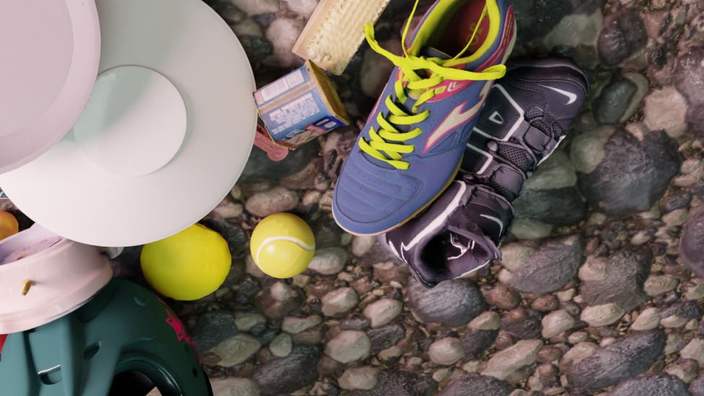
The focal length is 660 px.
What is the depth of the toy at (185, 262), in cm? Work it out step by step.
Endpoints: (147, 281), (228, 247)
Real size: about 9.2 cm
Size in the image = sqrt((228 - 147)^2 + (281 - 247)^2) = 88 px
Depth = focal length * real size / size in the image = 660 * 9.2 / 88 = 69.0 cm
